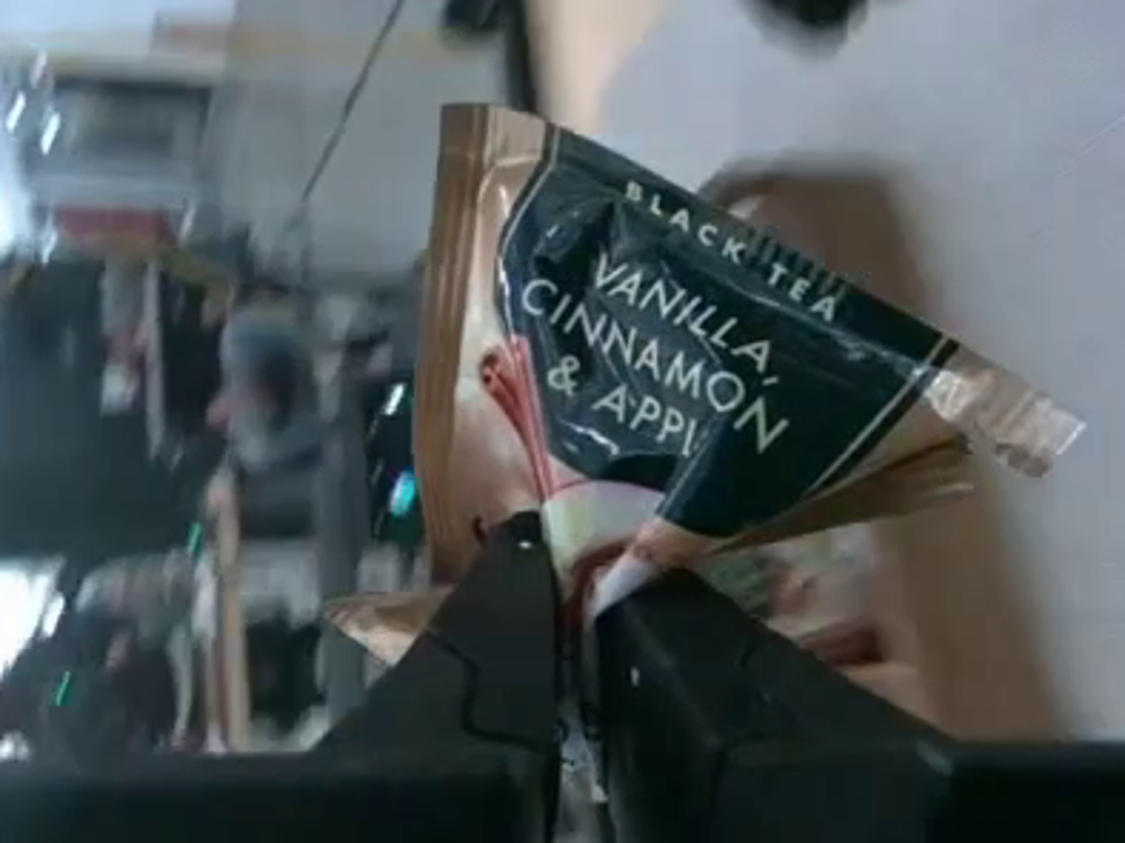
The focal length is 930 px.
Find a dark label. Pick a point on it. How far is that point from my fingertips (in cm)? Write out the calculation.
Where the fingertips would meet: at (552, 546), depth ≈ 11.0 cm
Dark label: at (729, 375), depth ≈ 9.1 cm
Forward = object depth − fingertip depth = 9.1 − 11.0 = -1.9 cm
Right of the fingertips ≈ 1.6 cm
Down from the fingertips ≈ -2.0 cm
Straight-line distance = √(forward² + right² + down²) = √((-1.9)² + 1.6² + (-2.0)²) = 3.2 cm
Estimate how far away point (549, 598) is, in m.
0.083
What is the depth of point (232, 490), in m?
2.905
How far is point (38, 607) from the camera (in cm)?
319.9
